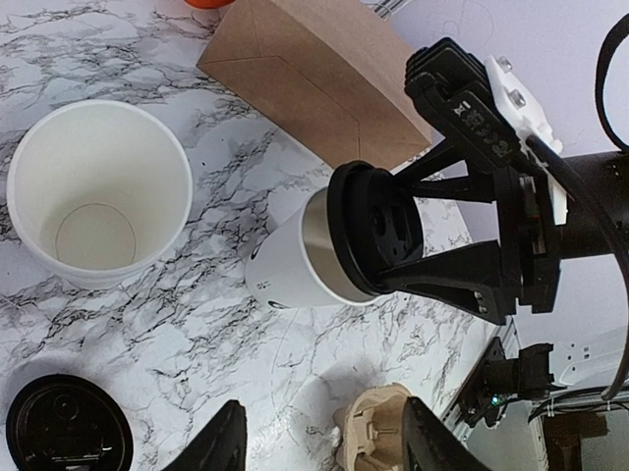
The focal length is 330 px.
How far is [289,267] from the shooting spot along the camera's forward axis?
0.219m

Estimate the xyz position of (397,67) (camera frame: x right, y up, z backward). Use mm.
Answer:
(101, 229, -386)

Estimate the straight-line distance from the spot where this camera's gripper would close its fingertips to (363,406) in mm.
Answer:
227

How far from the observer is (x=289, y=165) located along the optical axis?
367mm

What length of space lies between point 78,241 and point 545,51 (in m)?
0.738

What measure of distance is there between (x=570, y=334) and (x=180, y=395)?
74.8 centimetres

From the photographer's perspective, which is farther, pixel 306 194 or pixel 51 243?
pixel 306 194

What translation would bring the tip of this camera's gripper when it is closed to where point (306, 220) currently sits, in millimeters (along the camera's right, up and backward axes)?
(-10, 66, -105)

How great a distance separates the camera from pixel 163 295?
241 mm

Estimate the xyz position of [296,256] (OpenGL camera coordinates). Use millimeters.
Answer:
(-15, -9, -208)

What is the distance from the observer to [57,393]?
16.0 centimetres

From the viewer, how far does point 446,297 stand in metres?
0.182

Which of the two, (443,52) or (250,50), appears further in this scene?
(250,50)

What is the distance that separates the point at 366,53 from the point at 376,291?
0.276 meters

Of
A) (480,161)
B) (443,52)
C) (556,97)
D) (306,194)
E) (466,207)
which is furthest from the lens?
(466,207)

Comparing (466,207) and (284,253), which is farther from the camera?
(466,207)

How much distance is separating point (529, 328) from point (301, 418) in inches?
23.99

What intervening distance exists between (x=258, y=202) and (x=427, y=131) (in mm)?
202

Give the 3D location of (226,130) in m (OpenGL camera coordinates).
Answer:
(-0.099, 0.117, -0.326)

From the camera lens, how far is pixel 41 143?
0.112 metres

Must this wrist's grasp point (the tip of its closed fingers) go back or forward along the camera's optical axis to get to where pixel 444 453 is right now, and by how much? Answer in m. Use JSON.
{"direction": "back", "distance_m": 0.033}

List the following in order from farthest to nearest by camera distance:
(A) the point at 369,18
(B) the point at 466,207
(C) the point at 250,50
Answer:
(B) the point at 466,207 > (A) the point at 369,18 > (C) the point at 250,50

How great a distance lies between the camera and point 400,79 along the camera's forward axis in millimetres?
368

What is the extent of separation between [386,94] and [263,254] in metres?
0.208

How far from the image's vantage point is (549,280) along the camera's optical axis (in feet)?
0.418

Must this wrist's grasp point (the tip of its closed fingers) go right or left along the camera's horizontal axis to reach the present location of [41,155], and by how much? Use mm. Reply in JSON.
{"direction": "left", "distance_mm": 134}

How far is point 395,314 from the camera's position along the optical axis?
0.401 m
